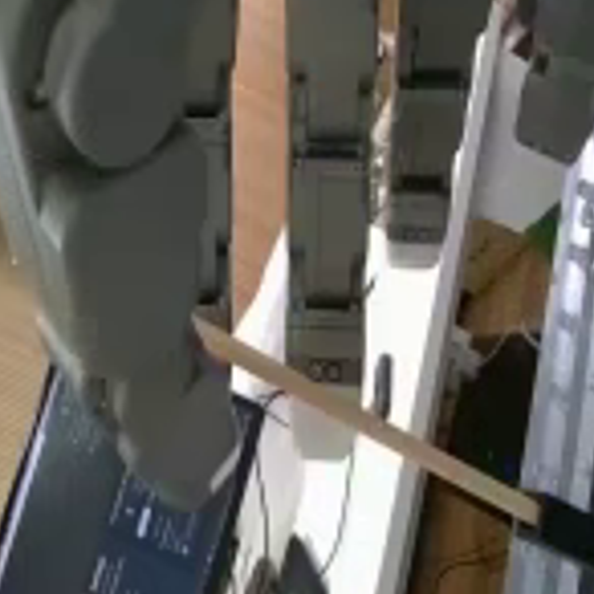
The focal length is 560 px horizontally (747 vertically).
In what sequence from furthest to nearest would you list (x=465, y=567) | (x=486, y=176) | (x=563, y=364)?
1. (x=465, y=567)
2. (x=486, y=176)
3. (x=563, y=364)

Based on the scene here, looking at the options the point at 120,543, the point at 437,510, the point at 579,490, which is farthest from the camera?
the point at 437,510

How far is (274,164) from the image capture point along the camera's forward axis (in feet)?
8.590

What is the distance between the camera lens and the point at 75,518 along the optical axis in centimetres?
81.5

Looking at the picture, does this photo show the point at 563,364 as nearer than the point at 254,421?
Yes

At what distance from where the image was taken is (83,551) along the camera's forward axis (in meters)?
0.810

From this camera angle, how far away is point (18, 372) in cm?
238.9

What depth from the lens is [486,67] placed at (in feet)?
2.054

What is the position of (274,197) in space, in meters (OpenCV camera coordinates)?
(-0.105, -0.350, 2.589)

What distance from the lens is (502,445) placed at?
82.5 centimetres

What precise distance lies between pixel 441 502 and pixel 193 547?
50.02 inches

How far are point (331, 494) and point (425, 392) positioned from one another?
0.206m

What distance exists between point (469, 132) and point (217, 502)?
1.714 feet

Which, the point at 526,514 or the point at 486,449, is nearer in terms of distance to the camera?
the point at 526,514

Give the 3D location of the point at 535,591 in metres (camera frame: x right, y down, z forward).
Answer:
(0.094, 0.088, 0.220)

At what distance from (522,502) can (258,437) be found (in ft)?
2.320

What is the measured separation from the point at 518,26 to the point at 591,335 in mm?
1891

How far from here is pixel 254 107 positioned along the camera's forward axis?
2650 millimetres

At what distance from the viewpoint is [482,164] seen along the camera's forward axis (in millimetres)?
628

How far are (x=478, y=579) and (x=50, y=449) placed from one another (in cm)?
122.7

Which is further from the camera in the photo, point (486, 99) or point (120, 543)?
point (120, 543)

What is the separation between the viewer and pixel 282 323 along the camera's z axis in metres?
0.955

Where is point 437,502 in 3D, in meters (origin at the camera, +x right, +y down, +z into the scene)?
(0.480, 0.530, 1.917)
